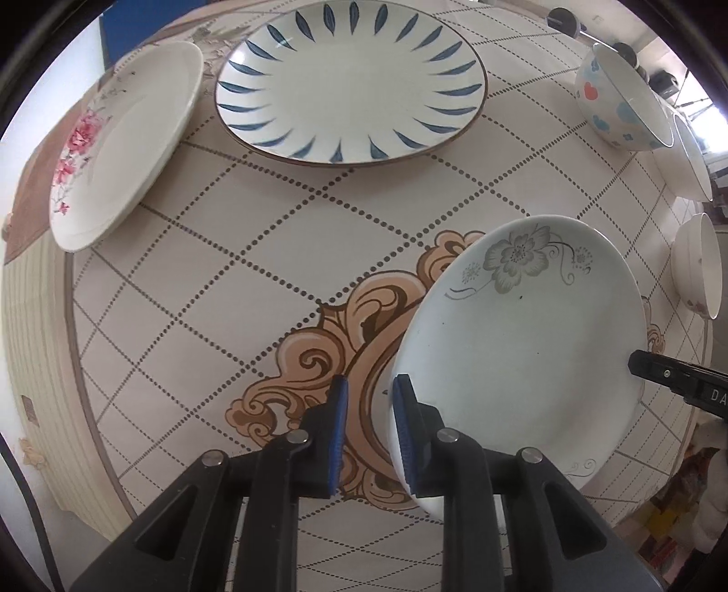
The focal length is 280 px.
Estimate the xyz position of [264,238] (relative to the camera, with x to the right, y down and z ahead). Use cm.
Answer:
(-5.8, -4.1, 14.9)

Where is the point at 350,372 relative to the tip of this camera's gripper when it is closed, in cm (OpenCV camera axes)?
(-0.8, 0.0, 2.3)

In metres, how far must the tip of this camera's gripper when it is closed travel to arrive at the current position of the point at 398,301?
0.049

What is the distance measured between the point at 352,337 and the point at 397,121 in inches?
5.23

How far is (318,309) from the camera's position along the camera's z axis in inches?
5.98

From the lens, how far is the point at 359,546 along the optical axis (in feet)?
0.532

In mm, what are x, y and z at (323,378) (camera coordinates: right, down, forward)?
(-24, 39, 153)

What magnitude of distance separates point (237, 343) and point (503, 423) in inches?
6.64

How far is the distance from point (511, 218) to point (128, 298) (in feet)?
0.883

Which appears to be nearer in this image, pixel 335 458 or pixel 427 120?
pixel 335 458

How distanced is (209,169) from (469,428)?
228 mm

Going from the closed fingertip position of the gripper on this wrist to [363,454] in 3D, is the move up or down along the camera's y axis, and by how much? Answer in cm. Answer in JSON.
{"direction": "down", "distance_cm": 5.4}

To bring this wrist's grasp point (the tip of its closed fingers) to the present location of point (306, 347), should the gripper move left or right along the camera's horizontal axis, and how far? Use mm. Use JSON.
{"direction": "left", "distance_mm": 33}

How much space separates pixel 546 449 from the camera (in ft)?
0.471

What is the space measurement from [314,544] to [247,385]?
145 millimetres

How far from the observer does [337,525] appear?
0.525 ft

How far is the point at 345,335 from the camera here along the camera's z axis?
15.3 centimetres

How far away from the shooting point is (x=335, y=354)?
0.502ft

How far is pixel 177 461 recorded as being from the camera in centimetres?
15.5

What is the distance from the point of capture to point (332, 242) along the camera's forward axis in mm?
150

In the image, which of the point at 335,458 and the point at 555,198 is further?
the point at 555,198

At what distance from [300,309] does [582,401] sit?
0.197 metres

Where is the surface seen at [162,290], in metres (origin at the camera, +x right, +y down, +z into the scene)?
(-0.135, -0.013, 0.149)

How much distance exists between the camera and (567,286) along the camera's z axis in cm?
13.6

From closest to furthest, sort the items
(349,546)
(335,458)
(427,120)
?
(335,458), (427,120), (349,546)

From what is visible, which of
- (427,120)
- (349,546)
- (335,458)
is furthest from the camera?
(349,546)

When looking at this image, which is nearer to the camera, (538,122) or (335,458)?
(335,458)
